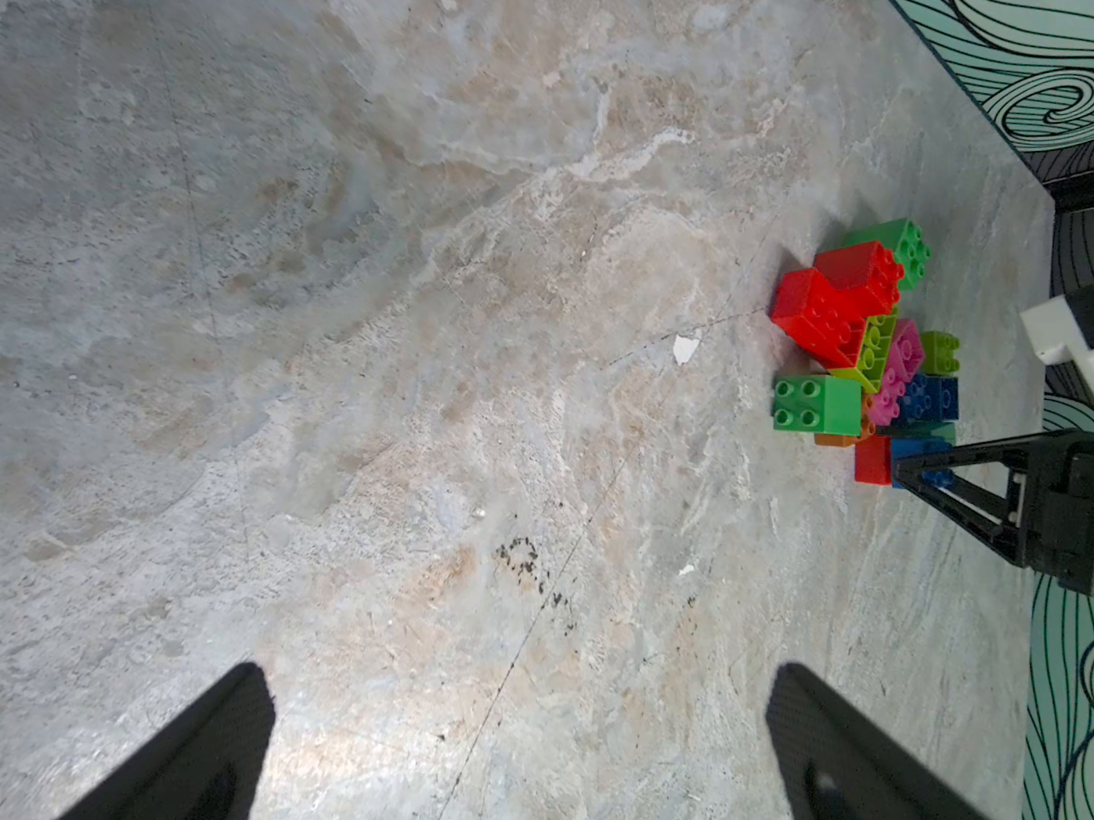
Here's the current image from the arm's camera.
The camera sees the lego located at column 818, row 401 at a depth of 31.0 centimeters.
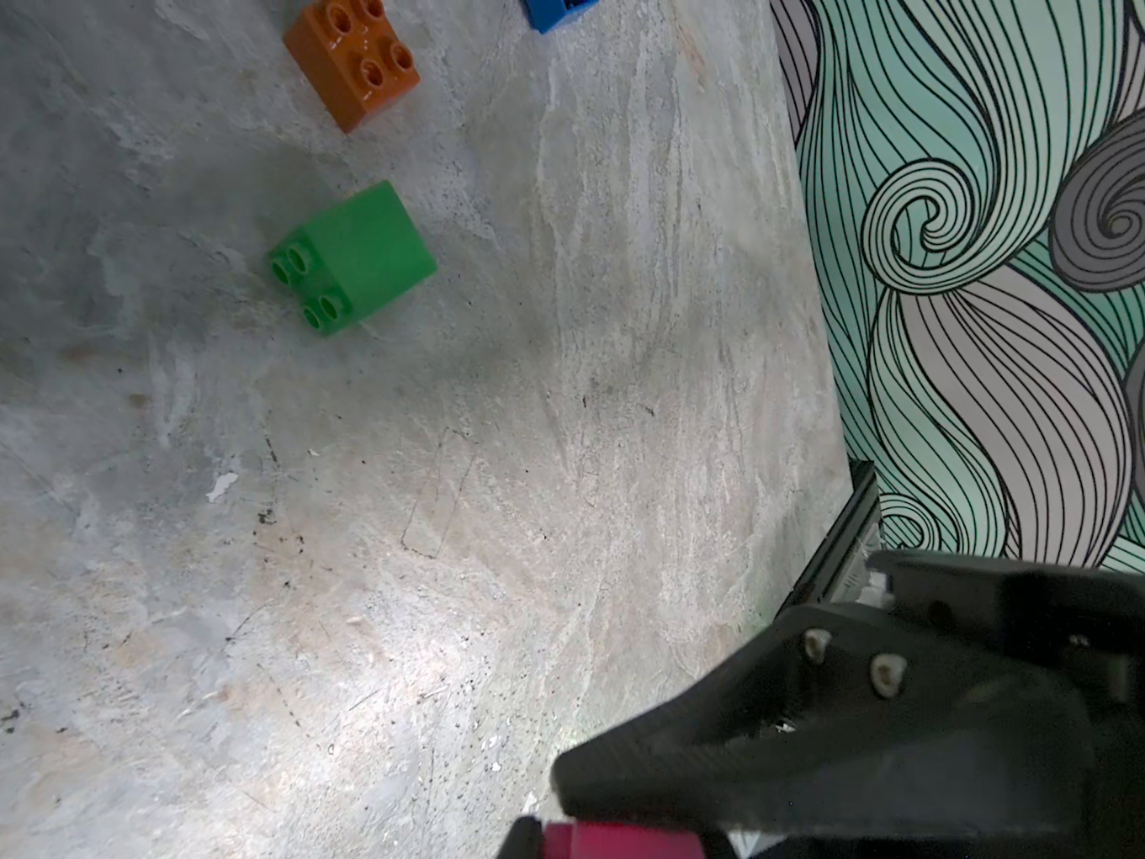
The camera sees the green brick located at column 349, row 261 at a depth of 19.7 centimeters.
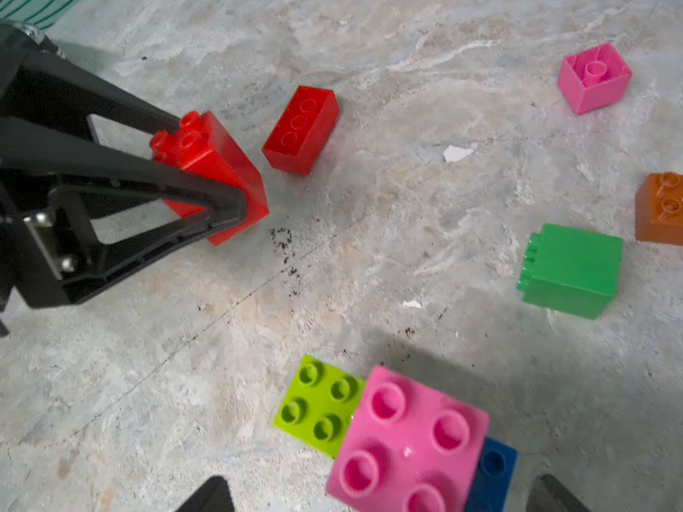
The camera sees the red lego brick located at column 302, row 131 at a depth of 27.6 centimeters.
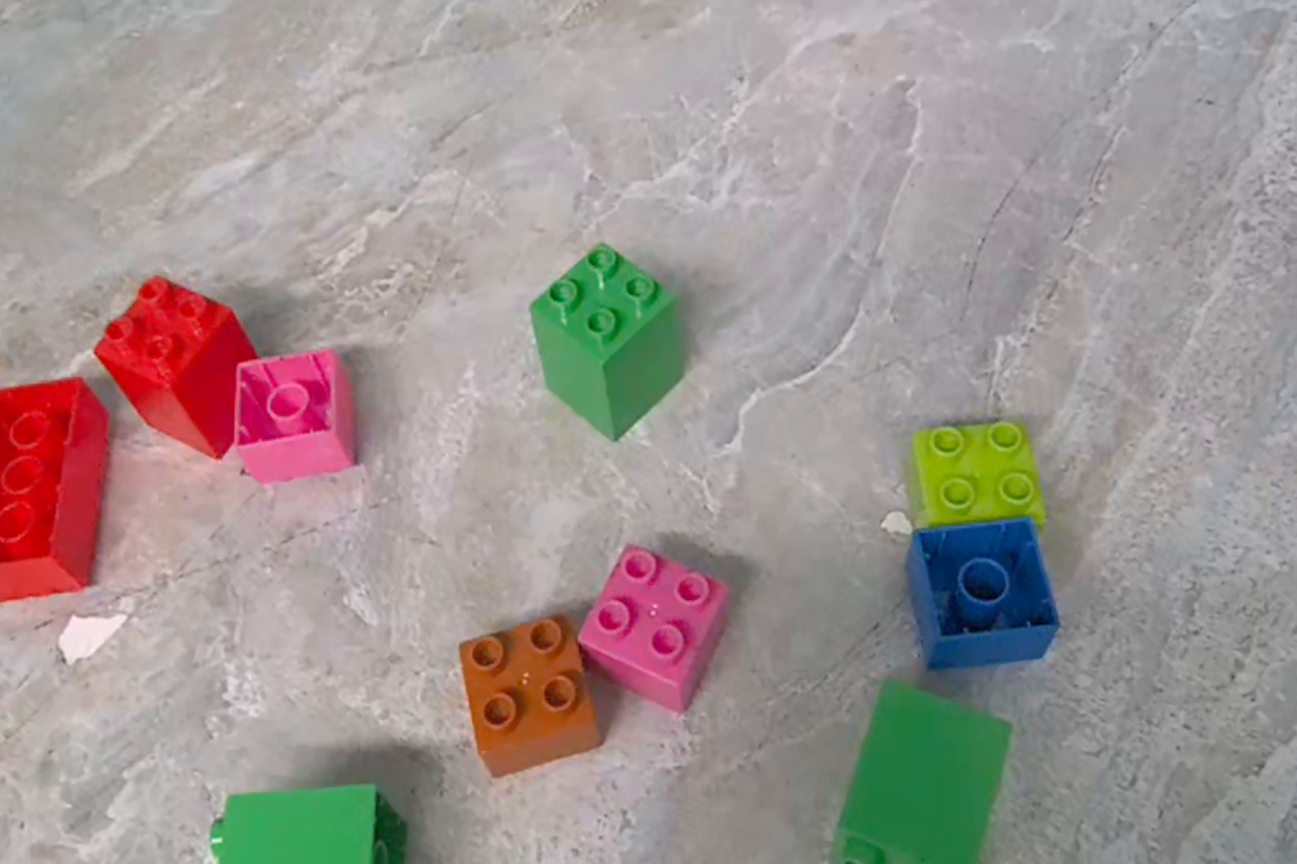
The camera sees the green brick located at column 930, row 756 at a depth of 27.1 centimeters.
